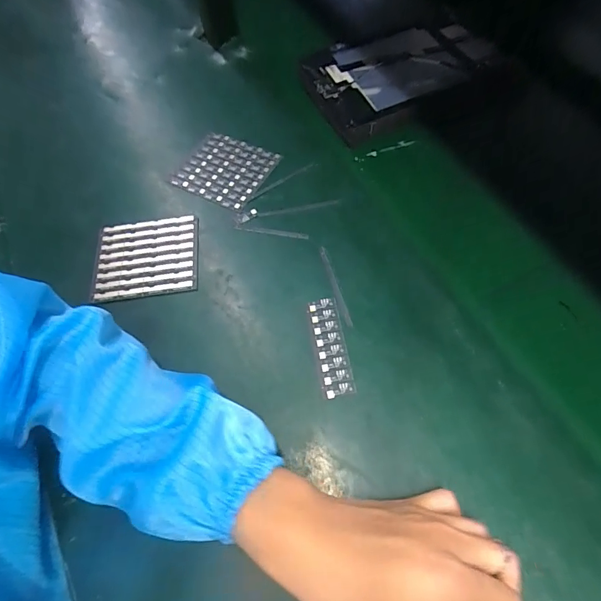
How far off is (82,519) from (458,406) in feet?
1.04

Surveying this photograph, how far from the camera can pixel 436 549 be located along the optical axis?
0.793ft

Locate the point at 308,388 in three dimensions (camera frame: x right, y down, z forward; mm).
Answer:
(7, 77, 361)

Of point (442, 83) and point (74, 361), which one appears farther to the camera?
point (442, 83)

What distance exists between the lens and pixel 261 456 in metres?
0.28

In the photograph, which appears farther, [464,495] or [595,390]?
[595,390]

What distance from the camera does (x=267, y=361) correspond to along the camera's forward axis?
0.38m

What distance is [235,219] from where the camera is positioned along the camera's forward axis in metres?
0.46

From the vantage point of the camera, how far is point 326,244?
44.1cm

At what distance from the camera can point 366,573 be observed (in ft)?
0.77

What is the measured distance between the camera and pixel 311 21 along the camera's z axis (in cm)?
85.9

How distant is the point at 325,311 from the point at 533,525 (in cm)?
23.2

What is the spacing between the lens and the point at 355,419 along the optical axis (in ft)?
1.15

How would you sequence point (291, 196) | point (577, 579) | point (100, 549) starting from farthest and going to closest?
point (291, 196), point (100, 549), point (577, 579)

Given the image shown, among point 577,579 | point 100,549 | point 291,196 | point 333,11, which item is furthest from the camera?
point 333,11

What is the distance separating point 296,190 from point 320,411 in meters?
0.25

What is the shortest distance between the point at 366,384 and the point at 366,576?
0.503ft

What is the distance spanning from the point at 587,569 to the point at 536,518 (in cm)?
4.0

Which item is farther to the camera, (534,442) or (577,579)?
(534,442)

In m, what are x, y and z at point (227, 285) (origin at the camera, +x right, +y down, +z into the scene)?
(-0.074, -0.016, 0.425)

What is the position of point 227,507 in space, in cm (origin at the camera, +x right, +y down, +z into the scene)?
(-4.4, 12.6, 25.4)

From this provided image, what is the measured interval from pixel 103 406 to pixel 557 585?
0.33 m

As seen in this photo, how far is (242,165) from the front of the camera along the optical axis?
1.609ft
